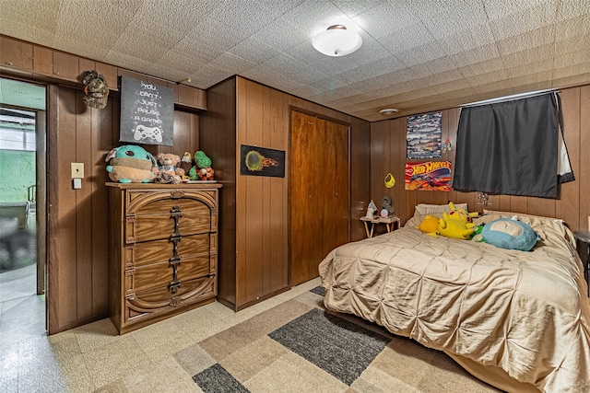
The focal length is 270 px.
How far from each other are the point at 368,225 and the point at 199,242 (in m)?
2.58

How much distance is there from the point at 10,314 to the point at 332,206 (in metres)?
3.46

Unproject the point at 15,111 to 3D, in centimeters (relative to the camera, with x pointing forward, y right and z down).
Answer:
(277, -283, -86)

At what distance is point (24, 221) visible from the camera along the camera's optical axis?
10.1 ft

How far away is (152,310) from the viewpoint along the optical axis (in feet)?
7.68

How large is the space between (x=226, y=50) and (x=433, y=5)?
1.41m

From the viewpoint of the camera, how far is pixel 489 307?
5.41ft

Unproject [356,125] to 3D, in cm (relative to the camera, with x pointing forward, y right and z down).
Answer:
(410, 92, -106)

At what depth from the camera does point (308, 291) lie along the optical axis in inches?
123

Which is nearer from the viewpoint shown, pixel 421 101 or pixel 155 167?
pixel 155 167

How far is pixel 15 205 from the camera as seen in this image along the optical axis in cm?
297

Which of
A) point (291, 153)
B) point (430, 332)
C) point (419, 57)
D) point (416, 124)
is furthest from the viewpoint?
point (416, 124)

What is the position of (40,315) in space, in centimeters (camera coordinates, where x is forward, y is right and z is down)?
(246, -229, 107)

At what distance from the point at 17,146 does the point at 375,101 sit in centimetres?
398

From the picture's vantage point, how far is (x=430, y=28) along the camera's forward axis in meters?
1.76

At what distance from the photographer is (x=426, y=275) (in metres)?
1.91

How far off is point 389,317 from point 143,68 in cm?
287

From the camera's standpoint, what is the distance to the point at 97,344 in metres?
2.05

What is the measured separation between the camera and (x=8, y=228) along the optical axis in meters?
3.03

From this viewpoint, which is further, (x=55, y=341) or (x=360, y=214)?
(x=360, y=214)

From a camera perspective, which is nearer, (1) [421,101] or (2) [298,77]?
(2) [298,77]

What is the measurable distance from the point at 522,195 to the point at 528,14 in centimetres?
221

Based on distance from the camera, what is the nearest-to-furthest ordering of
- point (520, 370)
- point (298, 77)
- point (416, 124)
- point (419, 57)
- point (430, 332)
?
point (520, 370), point (430, 332), point (419, 57), point (298, 77), point (416, 124)
